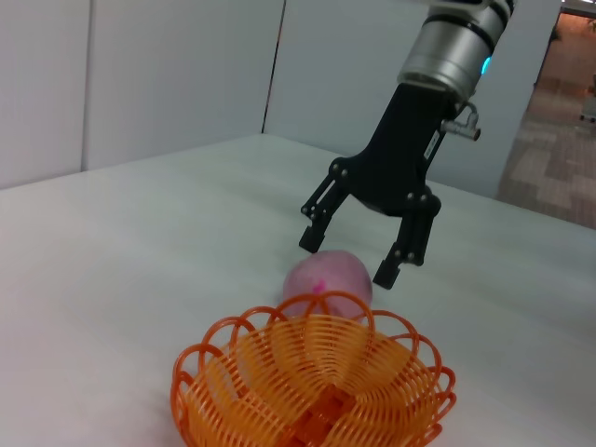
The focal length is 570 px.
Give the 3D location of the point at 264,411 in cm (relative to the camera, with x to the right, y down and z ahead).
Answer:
(-1.4, 9.4, 28.8)

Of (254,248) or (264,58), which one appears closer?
(254,248)

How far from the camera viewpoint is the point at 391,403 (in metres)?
0.308

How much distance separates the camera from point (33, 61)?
0.491 metres

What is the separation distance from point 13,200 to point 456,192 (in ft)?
1.815

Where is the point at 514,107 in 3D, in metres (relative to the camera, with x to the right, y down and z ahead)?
(0.294, -0.157, 0.756)

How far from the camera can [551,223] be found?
730mm

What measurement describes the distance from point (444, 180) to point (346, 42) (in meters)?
0.240

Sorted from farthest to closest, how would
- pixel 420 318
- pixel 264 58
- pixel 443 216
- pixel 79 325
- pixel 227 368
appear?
pixel 264 58
pixel 443 216
pixel 420 318
pixel 79 325
pixel 227 368

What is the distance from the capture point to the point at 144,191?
0.568 m

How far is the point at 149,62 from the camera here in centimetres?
61.2

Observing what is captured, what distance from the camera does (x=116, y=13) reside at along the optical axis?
55.0cm

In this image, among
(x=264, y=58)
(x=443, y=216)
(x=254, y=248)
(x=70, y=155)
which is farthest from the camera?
(x=264, y=58)

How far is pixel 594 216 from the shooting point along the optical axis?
2089 millimetres

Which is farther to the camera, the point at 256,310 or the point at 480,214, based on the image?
the point at 480,214

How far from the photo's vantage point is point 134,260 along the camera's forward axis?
0.433m

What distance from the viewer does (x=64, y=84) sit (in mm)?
526

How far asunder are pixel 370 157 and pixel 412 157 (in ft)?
0.094

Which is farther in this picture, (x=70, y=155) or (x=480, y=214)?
(x=480, y=214)

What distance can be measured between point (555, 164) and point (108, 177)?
2565 millimetres

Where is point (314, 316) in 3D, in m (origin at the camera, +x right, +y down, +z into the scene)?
(0.013, 0.054, 0.338)

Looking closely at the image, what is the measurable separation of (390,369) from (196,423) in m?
0.123

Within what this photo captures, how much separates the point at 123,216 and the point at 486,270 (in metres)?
0.341
